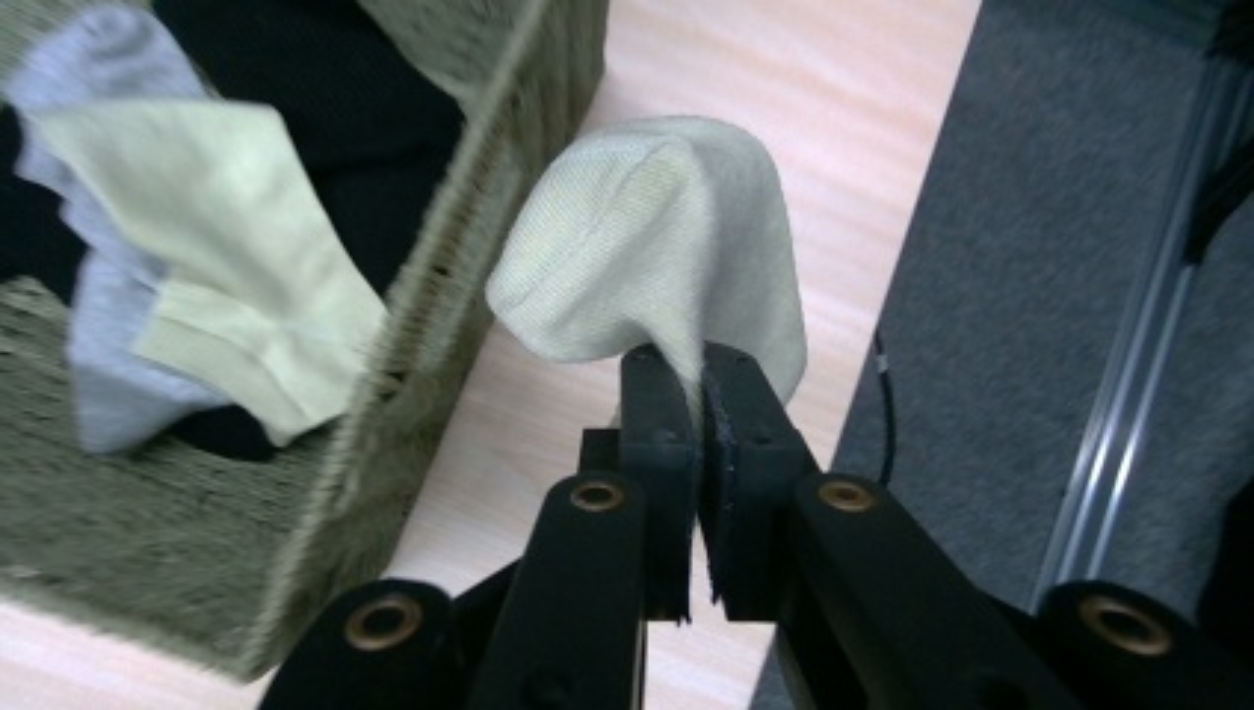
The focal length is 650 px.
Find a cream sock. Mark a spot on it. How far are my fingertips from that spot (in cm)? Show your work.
Where the fingertips would meet: pixel (676, 392), depth ≈ 11.2 cm
Cream sock: pixel (267, 318), depth ≈ 26.4 cm
Ahead = object depth - fingertip depth = 26.4 - 11.2 = 15.2 cm
Right of the fingertips ≈ -15.7 cm
Down from the fingertips ≈ -2.2 cm
Straight-line distance = √(ahead² + right² + down²) = √(15.2² + (-15.7)² + (-2.2)²) = 22.0 cm
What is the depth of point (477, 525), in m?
0.283
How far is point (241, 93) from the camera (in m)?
0.281
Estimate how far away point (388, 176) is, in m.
0.281
